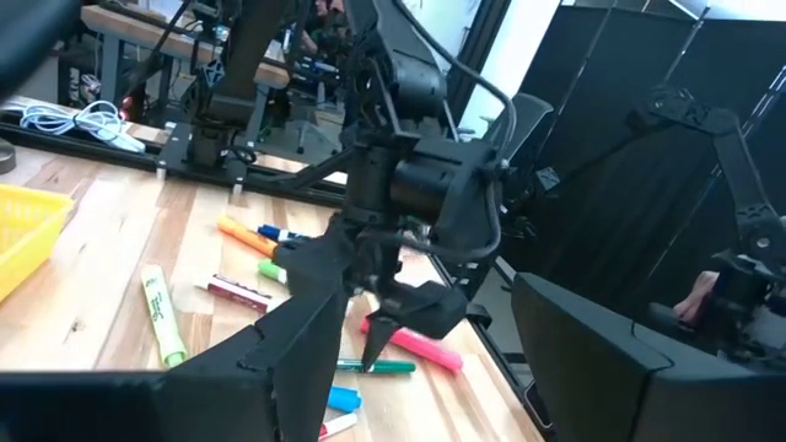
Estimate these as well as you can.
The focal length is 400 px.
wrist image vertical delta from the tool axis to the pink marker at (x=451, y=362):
down: 233 millimetres
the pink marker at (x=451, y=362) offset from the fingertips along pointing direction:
259 millimetres
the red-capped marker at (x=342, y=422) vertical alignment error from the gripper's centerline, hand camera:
down: 209 millimetres
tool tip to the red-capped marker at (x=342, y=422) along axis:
154 millimetres
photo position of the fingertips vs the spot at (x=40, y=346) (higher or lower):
higher
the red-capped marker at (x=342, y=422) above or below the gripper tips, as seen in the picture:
below
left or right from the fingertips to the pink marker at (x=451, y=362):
right
